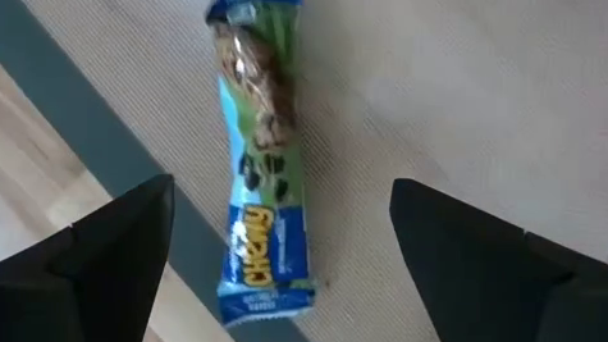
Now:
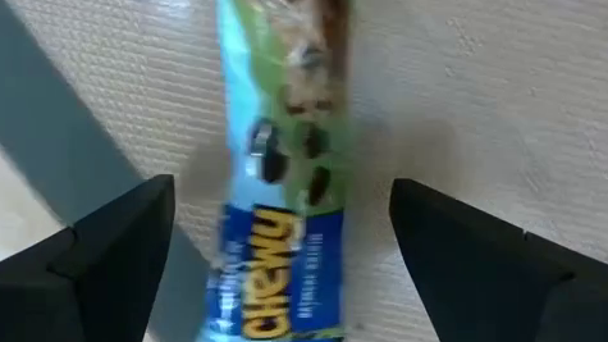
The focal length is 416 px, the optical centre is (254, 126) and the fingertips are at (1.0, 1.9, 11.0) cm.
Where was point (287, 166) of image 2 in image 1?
[261, 180]
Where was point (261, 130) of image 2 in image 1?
[246, 159]
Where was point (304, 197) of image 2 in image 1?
[273, 198]
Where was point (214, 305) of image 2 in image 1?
[227, 266]
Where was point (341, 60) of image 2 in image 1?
[290, 114]
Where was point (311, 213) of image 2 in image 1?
[279, 207]
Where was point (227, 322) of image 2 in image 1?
[235, 276]
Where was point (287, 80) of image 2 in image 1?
[256, 130]
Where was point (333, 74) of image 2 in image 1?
[283, 125]
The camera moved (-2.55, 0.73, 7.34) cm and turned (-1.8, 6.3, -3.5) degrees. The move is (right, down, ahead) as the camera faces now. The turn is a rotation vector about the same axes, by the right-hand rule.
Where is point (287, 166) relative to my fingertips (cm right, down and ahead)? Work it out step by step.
Same point in image 1: (261, 180)
Lens distortion: small
With the camera's turn undone = (261, 180) rotated by (1.8, -6.3, 3.5) degrees = (212, 166)
Parallax in x = 212 - 287 = -75 px
Pixels from centre = 212 - 254 = -42 px
Depth = (focal length * move right - pixels from centre * move ahead) / parallax = (416 * (-2.55) - (-42) * 7.34) / (-75) = (-1060.8 - (-308.28)) / (-75) = -752.52 / (-75) = 10.0 cm
Right of the camera = (x - centre x) * depth / focal length = (287 - 254) * 10.0 / 416 = 0.8 cm
Down from the camera = (y - centre y) * depth / focal length = (166 - 126) * 10.0 / 416 = 1.0 cm
From the fingertips = (right, down, depth) - fingertips = (0.8, 1.0, 10.0) - (1.0, 1.9, 11.0) = (-0.2, -0.9, -1.0) cm
Would closing now pinch that exact spot? maybe
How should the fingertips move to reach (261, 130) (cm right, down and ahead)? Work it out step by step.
Same point in image 1: (246, 159)
Lens distortion: small
With the camera's turn undone = (246, 159) rotated by (1.8, -6.3, 3.5) degrees = (198, 144)
Parallax in x = 198 - 261 = -63 px
Pixels from centre = 198 - 254 = -56 px
Depth = (focal length * move right - pixels from centre * move ahead) / parallax = (416 * (-2.55) - (-56) * 7.34) / (-63) = (-1060.8 - (-411.04)) / (-63) = -649.76 / (-63) = 10.3 cm
Right of the camera = (x - centre x) * depth / focal length = (261 - 254) * 10.3 / 416 = 0.2 cm
Down from the camera = (y - centre y) * depth / focal length = (130 - 126) * 10.3 / 416 = 0.1 cm
From the fingertips = (right, down, depth) - fingertips = (0.2, 0.1, 10.3) - (1.0, 1.9, 11.0) = (-0.8, -1.8, -0.7) cm
Would closing now pinch that exact spot? no
